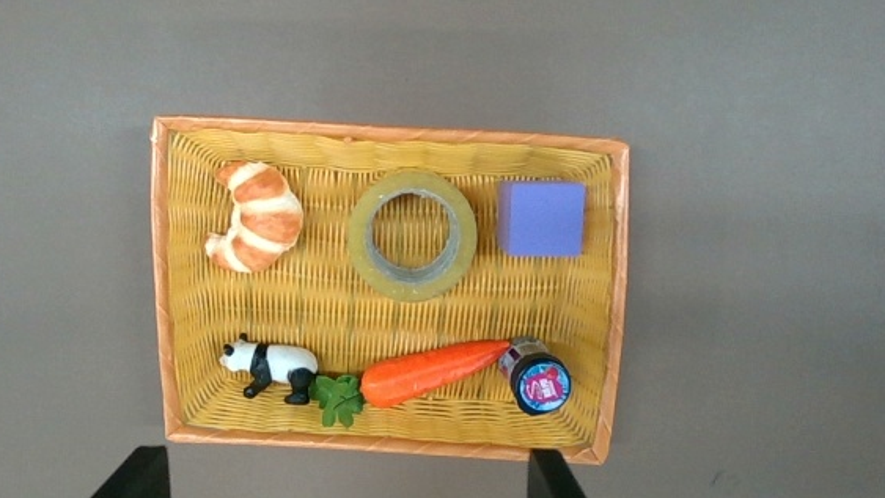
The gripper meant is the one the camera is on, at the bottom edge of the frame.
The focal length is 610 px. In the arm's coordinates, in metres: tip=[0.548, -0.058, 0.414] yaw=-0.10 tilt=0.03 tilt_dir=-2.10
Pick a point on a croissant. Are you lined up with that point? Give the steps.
Croissant: pixel (268, 216)
Where the gripper would land: (380, 279)
Gap right in the image ≈ -0.094 m
Gap up in the image ≈ 0.057 m
Image right, in the arm's axes = (cos(yaw), sin(yaw)) = (cos(-0.10), sin(-0.10)) = (0.995, -0.100)
Image up, in the arm's axes = (-sin(yaw), cos(yaw)) = (0.100, 0.995)
Move = gap right × image right + gap up × image up = -0.094 × (0.995, -0.100) + 0.057 × (0.100, 0.995) = (-0.088, 0.066) m
New position = tip + move = (0.548, -0.058) + (-0.088, 0.066) = (0.460, 0.008) m
Distance to move = √((-0.088)² + 0.066²) = 0.110 m
Lined up (within 0.02 m)? 0.110 ≥ 0.02, so no
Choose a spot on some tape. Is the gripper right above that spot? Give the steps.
Tape: pixel (404, 283)
Where the gripper would land: (380, 279)
Gap right in the image ≈ 0.020 m
Gap up in the image ≈ -0.004 m
Image right, in the arm's axes = (cos(yaw), sin(yaw)) = (cos(-0.10), sin(-0.10)) = (0.995, -0.100)
Image up, in the arm's axes = (-sin(yaw), cos(yaw)) = (0.100, 0.995)
Move = gap right × image right + gap up × image up = 0.020 × (0.995, -0.100) + (-0.004) × (0.100, 0.995) = (0.019, -0.006) m
New position = tip + move = (0.548, -0.058) + (0.019, -0.006) = (0.567, -0.064) m
Distance to move = √(0.019² + (-0.006)²) = 0.01992 m
Lined up (within 0.02 m)? 0.01992 < 0.02, so yes
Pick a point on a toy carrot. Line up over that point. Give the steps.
Toy carrot: pixel (393, 380)
Where the gripper would land: (380, 279)
Gap right in the image ≈ 0.010 m
Gap up in the image ≈ -0.098 m
Image right, in the arm's axes = (cos(yaw), sin(yaw)) = (cos(-0.10), sin(-0.10)) = (0.995, -0.100)
Image up, in the arm's axes = (-sin(yaw), cos(yaw)) = (0.100, 0.995)
Move = gap right × image right + gap up × image up = 0.010 × (0.995, -0.100) + (-0.098) × (0.100, 0.995) = (0.000, -0.099) m
New position = tip + move = (0.548, -0.058) + (0.000, -0.099) = (0.548, -0.157) m
Distance to move = √(0.000² + (-0.099)²) = 0.099 m
Lined up already (within 0.02 m)? 0.099 ≥ 0.02, so no
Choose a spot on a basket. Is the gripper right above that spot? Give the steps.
Basket: pixel (310, 302)
Where the gripper would land: (380, 279)
Gap right in the image ≈ -0.068 m
Gap up in the image ≈ -0.029 m
Image right, in the arm's axes = (cos(yaw), sin(yaw)) = (cos(-0.10), sin(-0.10)) = (0.995, -0.100)
Image up, in the arm's axes = (-sin(yaw), cos(yaw)) = (0.100, 0.995)
Move = gap right × image right + gap up × image up = -0.068 × (0.995, -0.100) + (-0.029) × (0.100, 0.995) = (-0.071, -0.022) m
New position = tip + move = (0.548, -0.058) + (-0.071, -0.022) = (0.477, -0.080) m
Distance to move = √((-0.071)² + (-0.022)²) = 0.074 m
Lined up (within 0.02 m)? 0.074 ≥ 0.02, so no
